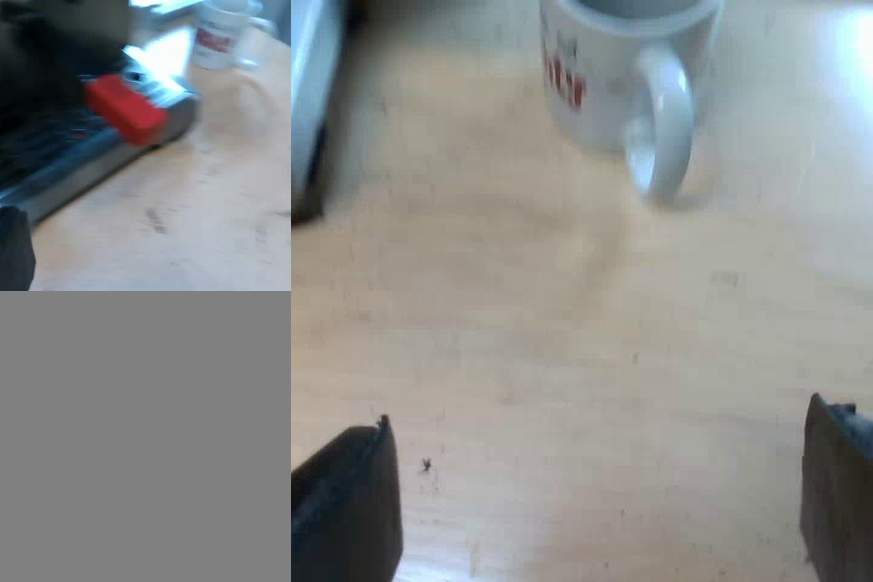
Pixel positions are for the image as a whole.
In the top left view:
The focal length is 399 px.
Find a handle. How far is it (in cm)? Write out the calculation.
Position in the image: (125, 110)
Endpoints: (88, 81), (160, 136)
Span in pixels = sqrt((160 - 88)^2 + (136 - 81)^2) = 91 px
Actual span ≈ 5.2 cm
Depth = focal length * actual span / span in pixels = 399 * 5.2 / 91 = 22.8 cm
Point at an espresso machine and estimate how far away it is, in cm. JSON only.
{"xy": [70, 166], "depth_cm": 36.6}
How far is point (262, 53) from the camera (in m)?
0.667
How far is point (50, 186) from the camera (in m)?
0.350
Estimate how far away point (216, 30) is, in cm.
56.6
